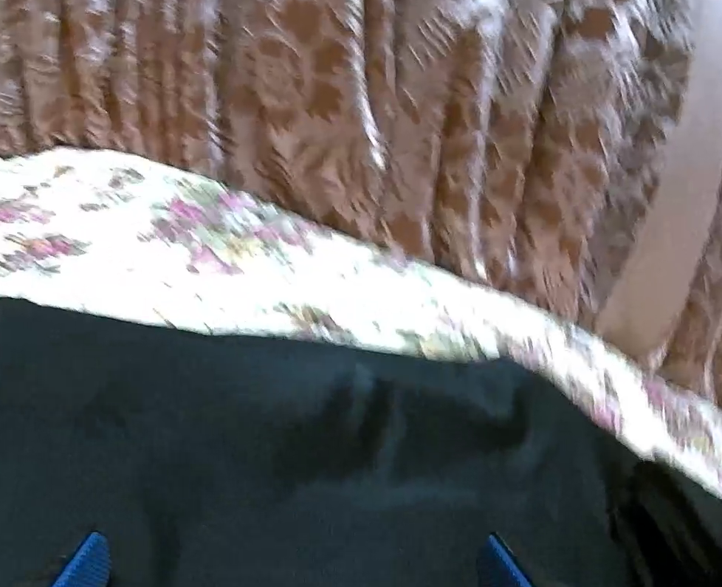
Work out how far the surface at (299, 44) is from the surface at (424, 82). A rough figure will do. approx. 6 inches
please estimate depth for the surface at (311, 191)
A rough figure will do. approx. 23 inches
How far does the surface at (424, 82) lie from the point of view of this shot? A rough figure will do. approx. 20 inches
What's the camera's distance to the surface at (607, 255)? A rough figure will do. approx. 23 inches
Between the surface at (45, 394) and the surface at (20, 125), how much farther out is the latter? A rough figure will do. approx. 15 inches
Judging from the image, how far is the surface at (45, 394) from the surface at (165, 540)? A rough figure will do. approx. 3 inches
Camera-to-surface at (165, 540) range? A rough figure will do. approx. 5 inches
